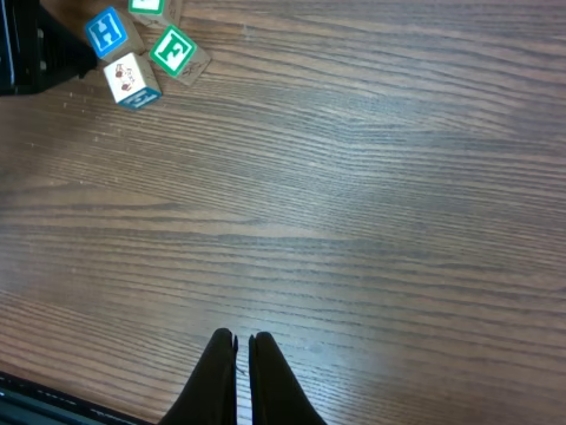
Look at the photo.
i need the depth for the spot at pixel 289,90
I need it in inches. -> 11.9 in
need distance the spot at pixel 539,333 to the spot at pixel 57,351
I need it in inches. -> 16.1 in
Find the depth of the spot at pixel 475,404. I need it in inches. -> 11.6 in
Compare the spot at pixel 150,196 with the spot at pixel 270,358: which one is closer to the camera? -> The spot at pixel 270,358
